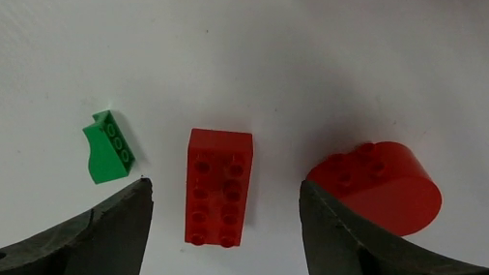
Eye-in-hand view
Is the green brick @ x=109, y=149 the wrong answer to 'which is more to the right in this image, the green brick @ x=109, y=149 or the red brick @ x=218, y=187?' Yes.
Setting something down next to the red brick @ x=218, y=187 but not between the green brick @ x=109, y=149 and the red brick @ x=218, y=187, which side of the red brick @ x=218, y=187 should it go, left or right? Right.
